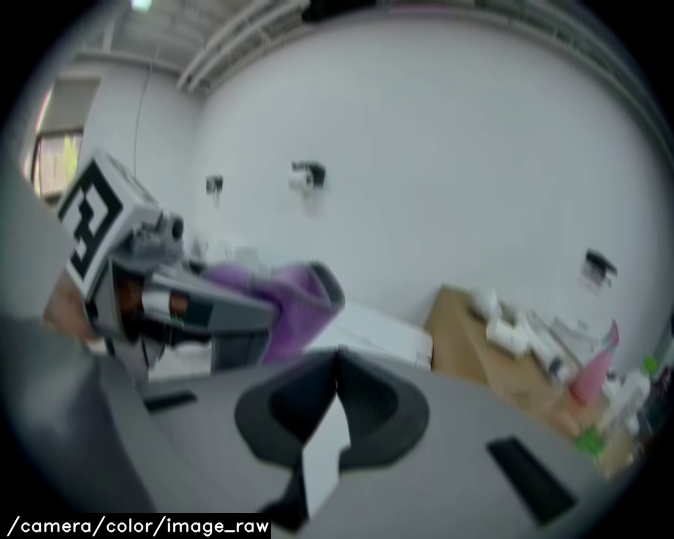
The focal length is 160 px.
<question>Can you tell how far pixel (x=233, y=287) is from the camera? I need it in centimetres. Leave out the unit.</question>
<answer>11.9</answer>
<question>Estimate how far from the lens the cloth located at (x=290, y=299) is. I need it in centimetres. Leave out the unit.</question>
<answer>12.8</answer>
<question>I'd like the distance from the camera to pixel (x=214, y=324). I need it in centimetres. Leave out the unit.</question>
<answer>9.1</answer>
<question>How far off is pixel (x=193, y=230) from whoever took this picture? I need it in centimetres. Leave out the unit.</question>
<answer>171.1</answer>
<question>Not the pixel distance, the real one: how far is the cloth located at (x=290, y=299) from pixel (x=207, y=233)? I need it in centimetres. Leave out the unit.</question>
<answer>203.7</answer>
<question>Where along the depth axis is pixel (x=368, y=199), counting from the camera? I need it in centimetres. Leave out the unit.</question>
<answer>74.0</answer>
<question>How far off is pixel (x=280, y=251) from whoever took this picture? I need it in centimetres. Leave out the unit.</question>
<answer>105.1</answer>
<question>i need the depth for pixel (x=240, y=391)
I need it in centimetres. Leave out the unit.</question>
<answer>4.0</answer>
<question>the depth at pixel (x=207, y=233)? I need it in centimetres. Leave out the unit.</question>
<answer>149.8</answer>
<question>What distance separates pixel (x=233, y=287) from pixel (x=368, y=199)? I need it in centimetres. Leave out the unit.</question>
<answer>75.7</answer>
